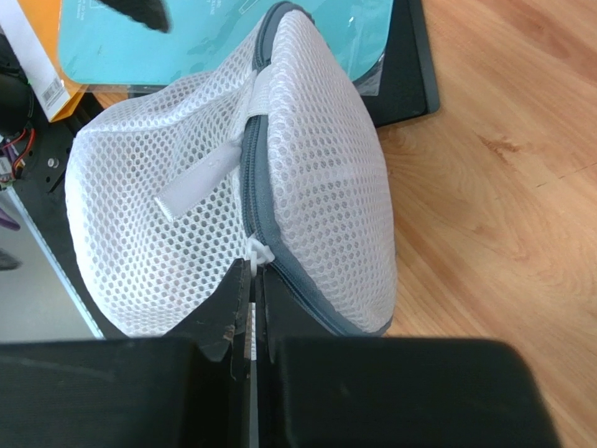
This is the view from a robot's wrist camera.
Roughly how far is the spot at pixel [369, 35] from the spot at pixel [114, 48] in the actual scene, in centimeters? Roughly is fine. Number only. 22
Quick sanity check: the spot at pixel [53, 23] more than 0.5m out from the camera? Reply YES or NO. NO
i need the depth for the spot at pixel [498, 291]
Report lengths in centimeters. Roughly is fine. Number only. 26
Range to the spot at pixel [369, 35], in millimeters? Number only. 282
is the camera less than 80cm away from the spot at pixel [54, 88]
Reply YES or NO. YES
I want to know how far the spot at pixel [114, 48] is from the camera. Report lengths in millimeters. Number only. 338
